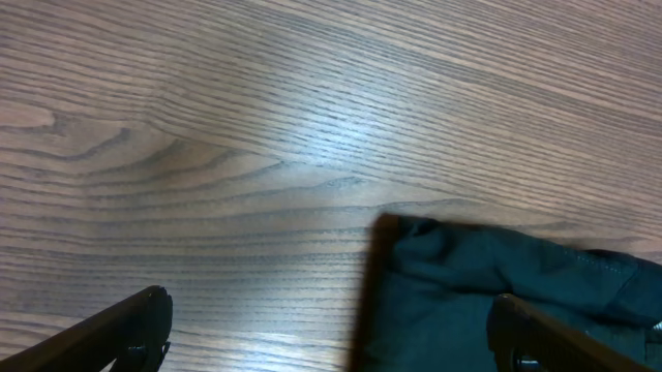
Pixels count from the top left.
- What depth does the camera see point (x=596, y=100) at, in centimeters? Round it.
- roughly 26 cm
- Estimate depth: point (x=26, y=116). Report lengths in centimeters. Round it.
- roughly 19 cm
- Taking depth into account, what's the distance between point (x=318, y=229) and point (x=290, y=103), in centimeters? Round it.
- roughly 9 cm
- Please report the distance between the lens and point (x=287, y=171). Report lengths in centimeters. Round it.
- roughly 22 cm
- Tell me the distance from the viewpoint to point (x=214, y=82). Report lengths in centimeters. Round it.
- roughly 20 cm
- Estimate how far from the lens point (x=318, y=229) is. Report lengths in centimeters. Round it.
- roughly 23 cm
